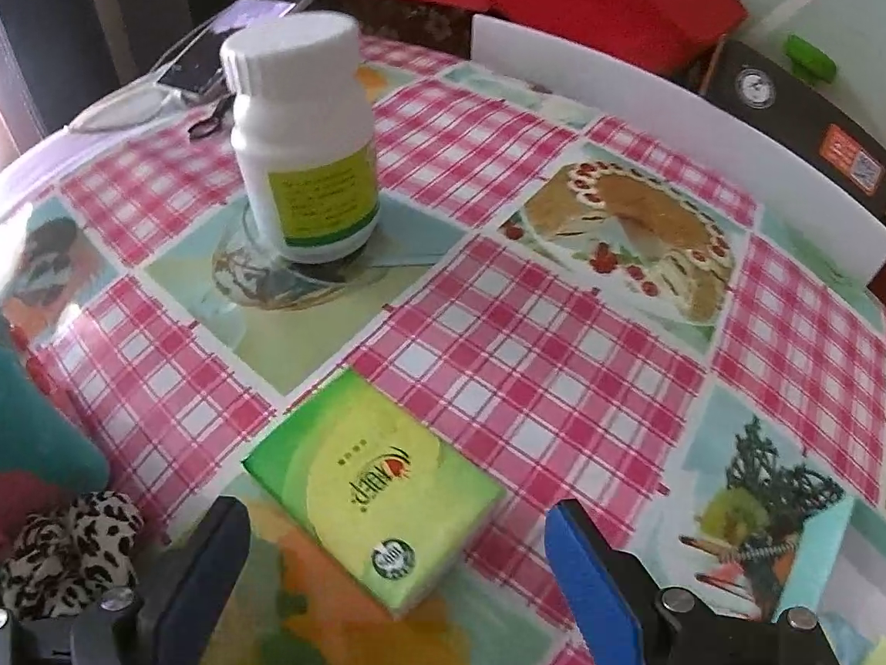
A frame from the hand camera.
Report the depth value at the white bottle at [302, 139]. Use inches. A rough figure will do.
around 6 inches
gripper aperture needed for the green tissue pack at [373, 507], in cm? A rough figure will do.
around 5 centimeters
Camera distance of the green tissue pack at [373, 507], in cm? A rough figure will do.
around 12 centimeters
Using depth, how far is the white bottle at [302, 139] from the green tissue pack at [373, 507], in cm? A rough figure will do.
around 13 centimeters
